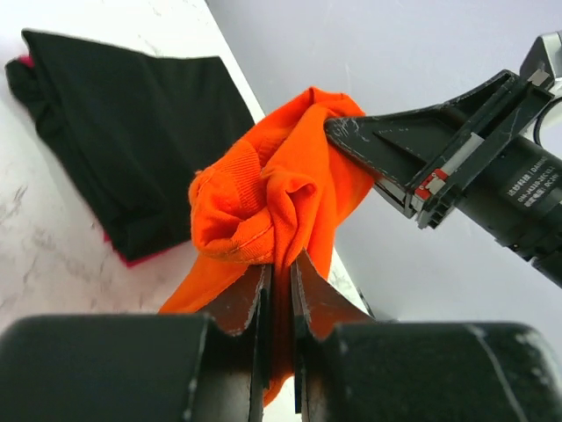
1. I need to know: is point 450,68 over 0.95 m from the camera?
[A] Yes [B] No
B
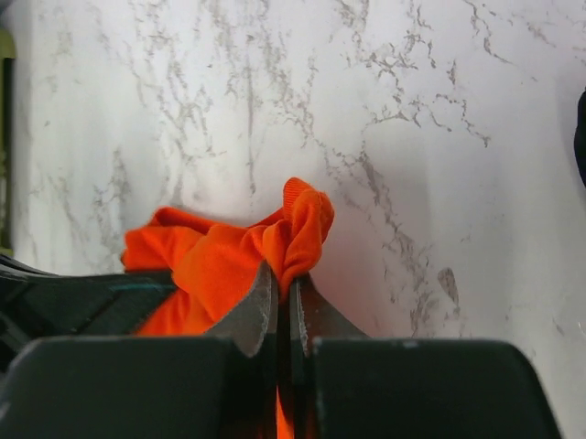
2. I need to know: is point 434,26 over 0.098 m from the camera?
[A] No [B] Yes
B
